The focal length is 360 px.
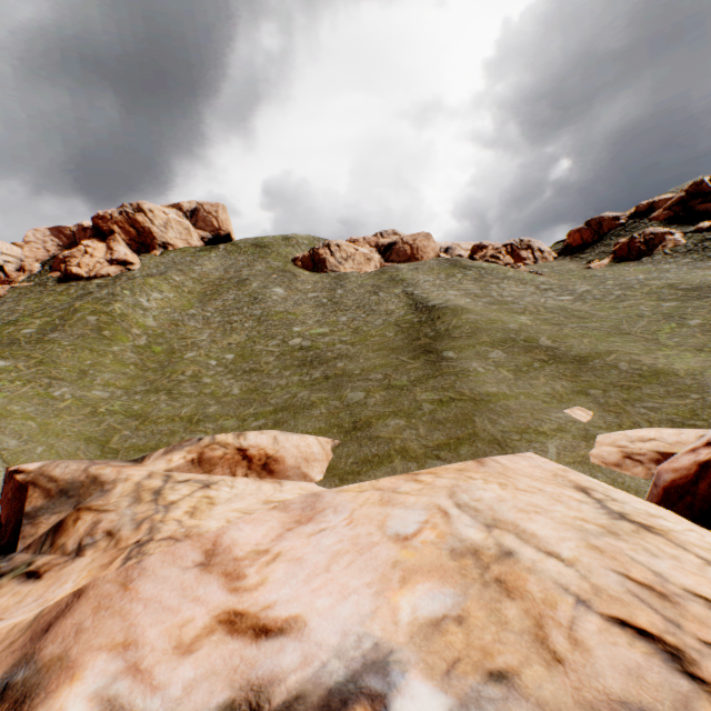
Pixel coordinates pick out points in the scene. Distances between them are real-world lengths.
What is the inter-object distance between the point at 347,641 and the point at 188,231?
85.1 m

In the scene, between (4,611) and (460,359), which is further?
(460,359)

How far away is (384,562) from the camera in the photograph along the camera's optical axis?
3.15 metres

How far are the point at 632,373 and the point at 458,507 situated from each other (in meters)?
17.1

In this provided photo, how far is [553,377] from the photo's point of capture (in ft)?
58.4

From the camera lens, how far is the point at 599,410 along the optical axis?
1466 cm

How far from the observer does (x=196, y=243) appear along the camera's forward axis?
74.0 meters

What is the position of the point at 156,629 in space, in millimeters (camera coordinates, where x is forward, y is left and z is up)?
(2539, 1424, -1956)

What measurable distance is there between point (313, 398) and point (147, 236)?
66.9 m

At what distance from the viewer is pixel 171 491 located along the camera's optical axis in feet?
35.3

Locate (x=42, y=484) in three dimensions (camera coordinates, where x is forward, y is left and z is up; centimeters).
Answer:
(1108, 975, -403)

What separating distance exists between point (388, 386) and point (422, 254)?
42150 millimetres

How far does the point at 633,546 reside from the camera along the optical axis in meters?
3.37

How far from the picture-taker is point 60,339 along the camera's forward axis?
28.9m

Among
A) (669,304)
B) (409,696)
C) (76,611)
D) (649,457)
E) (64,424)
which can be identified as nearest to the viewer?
(409,696)

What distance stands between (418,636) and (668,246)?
52921mm

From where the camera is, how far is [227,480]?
1266 cm

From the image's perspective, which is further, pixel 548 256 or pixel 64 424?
pixel 548 256

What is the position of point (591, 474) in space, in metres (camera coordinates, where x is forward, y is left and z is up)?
(11.17, -7.42, -3.75)

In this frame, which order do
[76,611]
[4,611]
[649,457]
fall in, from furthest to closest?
[649,457] > [4,611] > [76,611]

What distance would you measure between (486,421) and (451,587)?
1262 cm

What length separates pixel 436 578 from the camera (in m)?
2.88

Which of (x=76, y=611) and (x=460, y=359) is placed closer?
(x=76, y=611)
